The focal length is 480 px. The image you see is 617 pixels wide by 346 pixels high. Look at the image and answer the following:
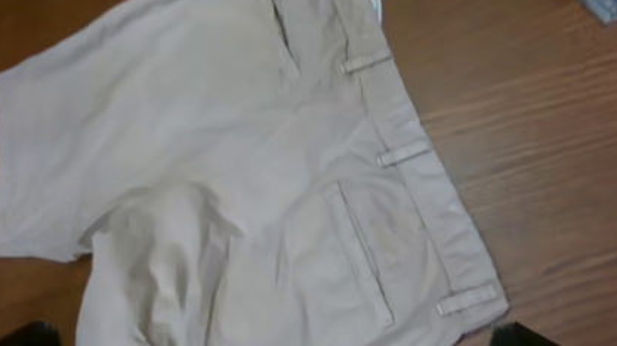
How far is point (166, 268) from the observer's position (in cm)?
49.4

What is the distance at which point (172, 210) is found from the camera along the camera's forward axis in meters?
0.523

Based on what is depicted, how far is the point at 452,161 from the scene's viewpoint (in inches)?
17.91

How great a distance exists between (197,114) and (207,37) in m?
0.097

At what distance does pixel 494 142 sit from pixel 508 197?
0.168 ft

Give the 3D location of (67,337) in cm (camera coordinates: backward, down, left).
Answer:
(-53.5, 19.1, 28.0)

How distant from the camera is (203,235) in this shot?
0.504 metres

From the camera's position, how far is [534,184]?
1.410 ft

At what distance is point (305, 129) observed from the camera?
50.4 centimetres

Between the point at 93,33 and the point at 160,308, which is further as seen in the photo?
the point at 93,33

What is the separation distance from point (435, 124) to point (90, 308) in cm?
38.0

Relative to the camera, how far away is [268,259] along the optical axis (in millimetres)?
485

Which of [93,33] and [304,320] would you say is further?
[93,33]

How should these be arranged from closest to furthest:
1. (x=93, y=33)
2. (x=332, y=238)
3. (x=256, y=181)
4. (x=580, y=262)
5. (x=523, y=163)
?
(x=580, y=262) → (x=523, y=163) → (x=332, y=238) → (x=256, y=181) → (x=93, y=33)

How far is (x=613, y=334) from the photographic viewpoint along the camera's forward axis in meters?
0.389

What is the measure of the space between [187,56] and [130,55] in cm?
8.7

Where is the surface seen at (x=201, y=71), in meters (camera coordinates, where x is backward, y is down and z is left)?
(-0.559, -0.120, 0.126)

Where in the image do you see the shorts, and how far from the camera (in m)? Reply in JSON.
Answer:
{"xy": [247, 175], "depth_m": 0.512}
